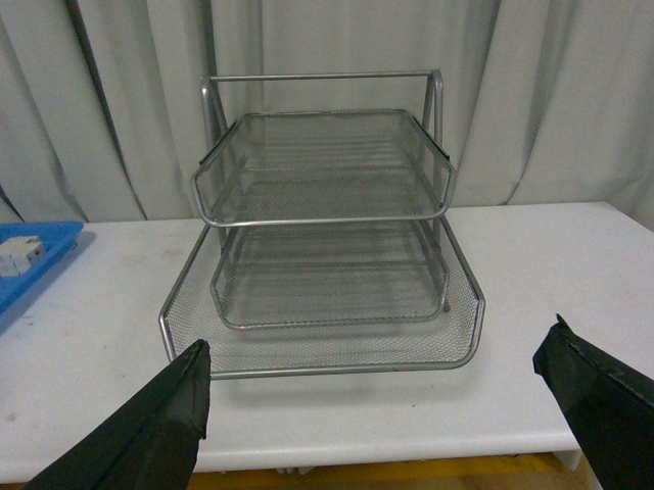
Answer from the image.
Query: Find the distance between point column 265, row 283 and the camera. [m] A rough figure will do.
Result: 0.58 meters.
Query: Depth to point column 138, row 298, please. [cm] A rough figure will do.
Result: 57 centimeters.
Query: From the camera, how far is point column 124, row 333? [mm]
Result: 503 millimeters.
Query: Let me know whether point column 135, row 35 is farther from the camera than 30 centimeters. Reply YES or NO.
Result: YES.
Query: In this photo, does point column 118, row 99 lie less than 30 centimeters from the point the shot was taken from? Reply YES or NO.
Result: NO.
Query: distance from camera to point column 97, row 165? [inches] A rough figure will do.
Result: 27 inches.
